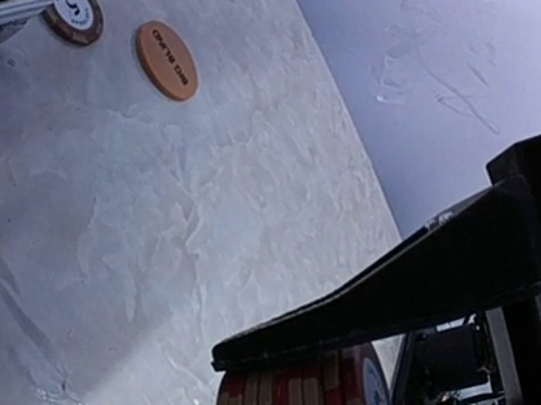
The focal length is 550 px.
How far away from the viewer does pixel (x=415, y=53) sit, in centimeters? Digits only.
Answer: 61.6
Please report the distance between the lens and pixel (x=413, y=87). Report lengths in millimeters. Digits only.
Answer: 631
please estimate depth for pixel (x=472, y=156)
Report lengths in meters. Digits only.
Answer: 0.639
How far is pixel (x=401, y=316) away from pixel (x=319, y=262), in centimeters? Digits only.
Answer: 28.2
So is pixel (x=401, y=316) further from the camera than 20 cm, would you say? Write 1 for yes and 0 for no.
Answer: 0
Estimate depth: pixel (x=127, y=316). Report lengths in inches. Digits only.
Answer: 8.0
